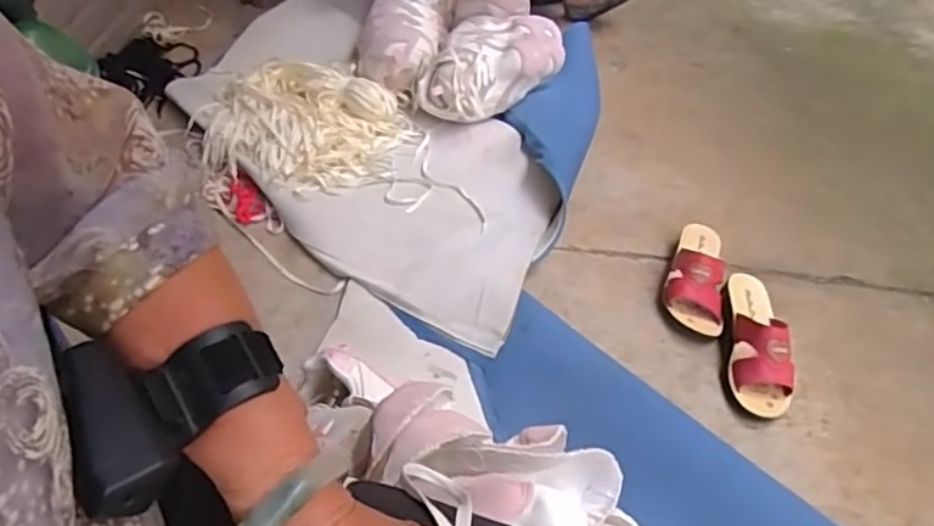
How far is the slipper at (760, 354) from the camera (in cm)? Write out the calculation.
Edge pixels: (761, 281), (760, 418)
Real size across the view ~ 19.8 cm
Size in the image = sqrt((761 - 760)**2 + (418 - 281)**2) = 137 px
Focal length ~ 680 px
Depth = focal length * real size / size in the image = 680 * 19.8 / 137 = 98.3 cm
